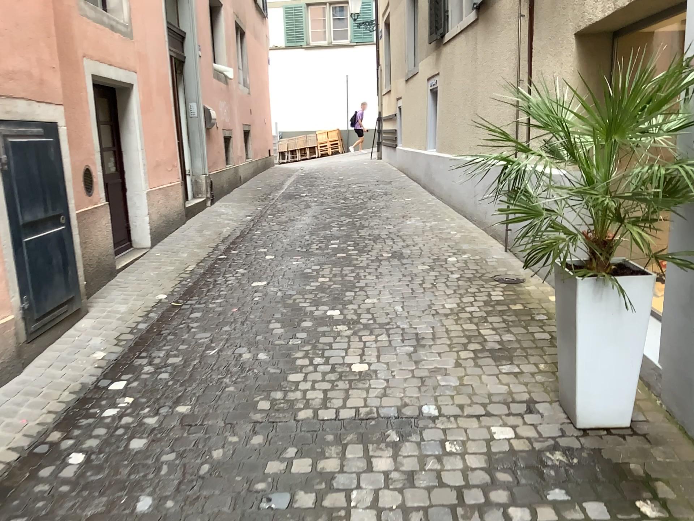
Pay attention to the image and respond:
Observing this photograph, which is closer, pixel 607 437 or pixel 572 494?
pixel 572 494

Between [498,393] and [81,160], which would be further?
[81,160]

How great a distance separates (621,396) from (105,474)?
2.23 meters

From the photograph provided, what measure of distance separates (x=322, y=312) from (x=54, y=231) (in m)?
1.84

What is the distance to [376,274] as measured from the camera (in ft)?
16.3

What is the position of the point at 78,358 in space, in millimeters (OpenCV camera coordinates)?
(-1569, 582, 3441)

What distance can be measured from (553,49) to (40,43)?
3.64 metres

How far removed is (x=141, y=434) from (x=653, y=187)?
2424 millimetres

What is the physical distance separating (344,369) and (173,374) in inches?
38.2

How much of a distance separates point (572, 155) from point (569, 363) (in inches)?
35.7

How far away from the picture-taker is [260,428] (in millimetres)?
2680

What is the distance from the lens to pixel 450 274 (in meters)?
4.89

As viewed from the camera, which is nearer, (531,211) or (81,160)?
(531,211)

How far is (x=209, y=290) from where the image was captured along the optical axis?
4.84 meters

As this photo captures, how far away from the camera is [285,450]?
2.51 m

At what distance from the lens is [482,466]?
2322mm

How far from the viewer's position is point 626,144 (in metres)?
2.23

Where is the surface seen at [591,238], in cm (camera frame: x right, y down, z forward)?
(95, -8, 218)

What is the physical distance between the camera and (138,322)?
406cm

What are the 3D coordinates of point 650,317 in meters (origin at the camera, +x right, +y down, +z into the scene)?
(1.49, 0.27, 2.76)

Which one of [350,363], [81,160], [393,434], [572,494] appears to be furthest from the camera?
[81,160]

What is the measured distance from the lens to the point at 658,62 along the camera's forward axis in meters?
2.93

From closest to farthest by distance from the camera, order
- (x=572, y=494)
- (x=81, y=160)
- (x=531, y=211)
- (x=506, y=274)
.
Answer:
(x=572, y=494), (x=531, y=211), (x=81, y=160), (x=506, y=274)
